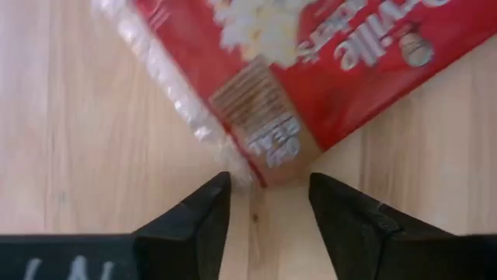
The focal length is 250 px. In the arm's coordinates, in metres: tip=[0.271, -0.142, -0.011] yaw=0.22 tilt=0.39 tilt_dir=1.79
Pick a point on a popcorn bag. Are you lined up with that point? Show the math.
Popcorn bag: pixel (278, 71)
Going straight down, the gripper lands at: (273, 186)
Gap right in the picture ≈ 0.000 m
Gap up in the picture ≈ 0.044 m
Picture right, in the arm's axes = (cos(yaw), sin(yaw)) = (cos(0.22), sin(0.22)) = (0.976, 0.218)
Picture up, in the arm's axes = (-sin(yaw), cos(yaw)) = (-0.218, 0.976)
Move = gap right * picture right + gap up * picture up = 0.000 * (0.976, 0.218) + 0.044 * (-0.218, 0.976) = (-0.010, 0.043) m
Target = tip + move = (0.271, -0.142) + (-0.010, 0.043) = (0.261, -0.099) m
Distance to move = sqrt((-0.010)^2 + 0.043^2) = 0.044 m
Lined up (within 0.02 m)? 0.044 >= 0.02, so no
